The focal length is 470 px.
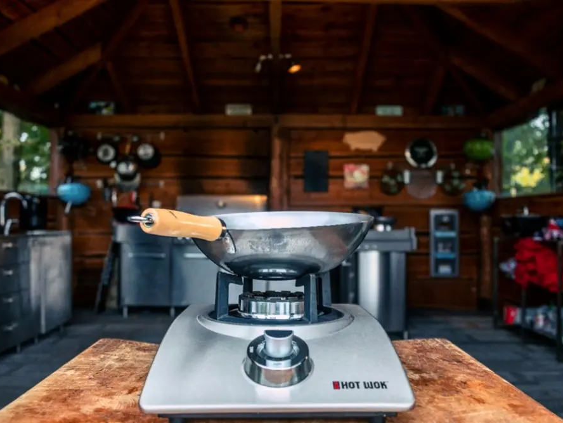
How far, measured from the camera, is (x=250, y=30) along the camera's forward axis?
4845 millimetres

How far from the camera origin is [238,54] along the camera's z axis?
5124 mm

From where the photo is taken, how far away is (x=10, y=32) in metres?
3.88

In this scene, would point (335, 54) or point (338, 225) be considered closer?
point (338, 225)

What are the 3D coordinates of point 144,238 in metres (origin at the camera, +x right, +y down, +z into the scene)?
(-1.48, 0.29, 5.17)

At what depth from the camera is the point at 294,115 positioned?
565cm

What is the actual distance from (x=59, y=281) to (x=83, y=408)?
4.20m

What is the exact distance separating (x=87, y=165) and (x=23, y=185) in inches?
33.0

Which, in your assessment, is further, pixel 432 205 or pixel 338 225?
pixel 432 205

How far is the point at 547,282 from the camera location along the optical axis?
3566 millimetres

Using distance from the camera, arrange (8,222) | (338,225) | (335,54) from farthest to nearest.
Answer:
1. (335,54)
2. (8,222)
3. (338,225)

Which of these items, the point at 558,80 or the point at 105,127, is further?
the point at 105,127

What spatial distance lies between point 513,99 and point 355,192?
2.00 m

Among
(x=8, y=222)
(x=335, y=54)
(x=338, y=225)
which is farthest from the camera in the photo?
(x=335, y=54)

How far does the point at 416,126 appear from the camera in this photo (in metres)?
5.66

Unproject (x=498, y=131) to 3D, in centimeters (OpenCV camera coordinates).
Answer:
(262, -96, 563)

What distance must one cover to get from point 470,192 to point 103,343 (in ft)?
17.0

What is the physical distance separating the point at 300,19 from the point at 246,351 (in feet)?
15.3

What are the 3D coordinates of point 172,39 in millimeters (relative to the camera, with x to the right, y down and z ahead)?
(-1135, -1794, 4994)

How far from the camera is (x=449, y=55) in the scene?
194 inches

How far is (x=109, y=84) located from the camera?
5654 mm

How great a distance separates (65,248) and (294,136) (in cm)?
283

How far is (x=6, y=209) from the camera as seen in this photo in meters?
4.57
